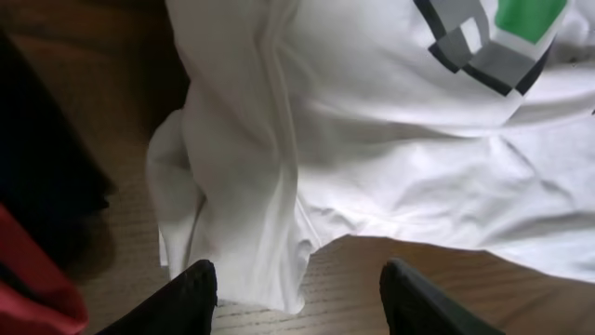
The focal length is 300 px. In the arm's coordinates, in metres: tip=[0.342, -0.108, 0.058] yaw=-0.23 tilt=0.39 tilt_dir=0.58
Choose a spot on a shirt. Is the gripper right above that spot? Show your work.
Shirt: at (252, 214)
Going straight down, the gripper lands at: (265, 215)
Gap right in the image: about -0.006 m
Gap up in the image: about 0.001 m
Image right, in the arm's axes = (cos(yaw), sin(yaw)) = (cos(-0.23), sin(-0.23)) = (0.974, -0.228)
Image up, in the arm's axes = (-sin(yaw), cos(yaw)) = (0.228, 0.974)
Move = gap right * image right + gap up * image up = -0.006 * (0.974, -0.228) + 0.001 * (0.228, 0.974) = (-0.006, 0.002) m
New position = tip + move = (0.342, -0.108) + (-0.006, 0.002) = (0.336, -0.106) m
Length of the move = sqrt((-0.006)^2 + 0.002^2) = 0.006 m
Lined up (within 0.02 m)? 0.006 < 0.02, so yes
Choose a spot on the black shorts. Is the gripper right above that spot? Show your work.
Black shorts: at (37, 140)
Going straight down, the gripper lands at: (265, 215)
Gap right in the image: about -0.092 m
Gap up in the image: about 0.038 m
Image right, in the arm's axes = (cos(yaw), sin(yaw)) = (cos(-0.23), sin(-0.23)) = (0.974, -0.228)
Image up, in the arm's axes = (-sin(yaw), cos(yaw)) = (0.228, 0.974)
Move = gap right * image right + gap up * image up = -0.092 * (0.974, -0.228) + 0.038 * (0.228, 0.974) = (-0.081, 0.058) m
New position = tip + move = (0.342, -0.108) + (-0.081, 0.058) = (0.261, -0.050) m
Length of the move = sqrt((-0.081)^2 + 0.058^2) = 0.100 m
Lined up (within 0.02 m)? 0.100 >= 0.02, so no
